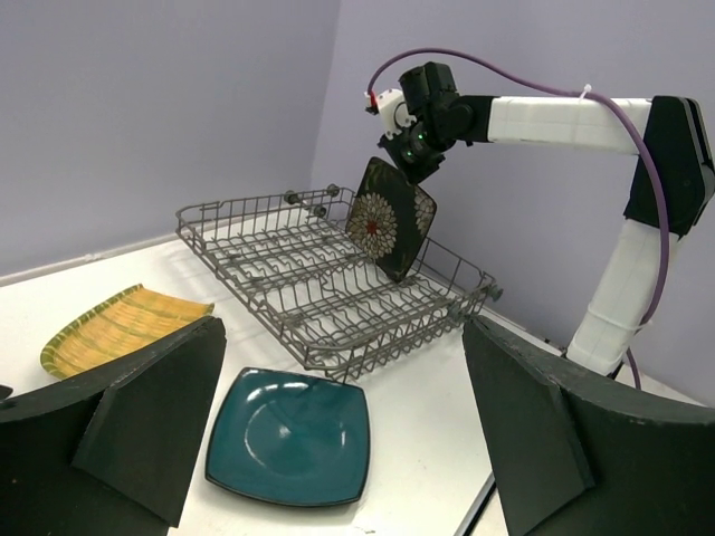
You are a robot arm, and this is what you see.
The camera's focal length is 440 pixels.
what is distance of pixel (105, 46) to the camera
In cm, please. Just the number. 63.4
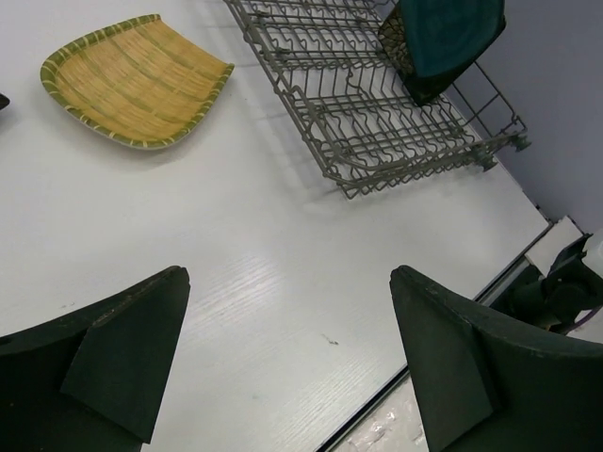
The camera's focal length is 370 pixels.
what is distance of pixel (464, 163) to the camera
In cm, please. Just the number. 64.1
